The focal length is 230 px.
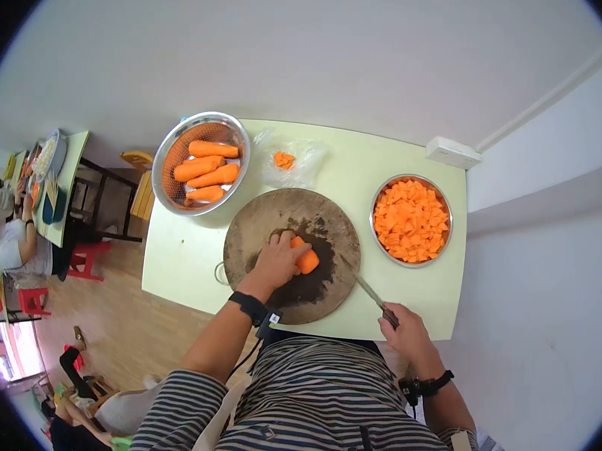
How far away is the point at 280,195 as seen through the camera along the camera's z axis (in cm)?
56.5

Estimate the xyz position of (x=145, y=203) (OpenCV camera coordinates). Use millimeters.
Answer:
(-866, -119, 1072)

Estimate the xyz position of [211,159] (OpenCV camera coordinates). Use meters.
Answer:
(-0.241, -0.174, 0.573)

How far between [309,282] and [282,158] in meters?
0.33

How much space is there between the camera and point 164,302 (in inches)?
46.48

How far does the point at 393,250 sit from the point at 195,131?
2.110 feet

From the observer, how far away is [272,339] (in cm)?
58.3

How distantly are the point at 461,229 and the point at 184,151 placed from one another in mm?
854

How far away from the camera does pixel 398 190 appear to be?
567mm

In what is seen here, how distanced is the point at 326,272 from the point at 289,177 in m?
0.25

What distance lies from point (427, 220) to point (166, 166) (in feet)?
2.43

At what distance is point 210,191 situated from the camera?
22.51 inches

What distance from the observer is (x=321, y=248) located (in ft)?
1.80

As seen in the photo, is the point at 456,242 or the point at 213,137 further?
the point at 213,137

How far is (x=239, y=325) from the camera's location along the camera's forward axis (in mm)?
352

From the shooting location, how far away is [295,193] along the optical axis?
0.57 m

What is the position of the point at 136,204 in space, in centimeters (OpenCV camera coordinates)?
(-91.9, -11.2, 105.1)

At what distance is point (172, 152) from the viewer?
571 mm

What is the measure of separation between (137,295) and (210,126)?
4.336 ft
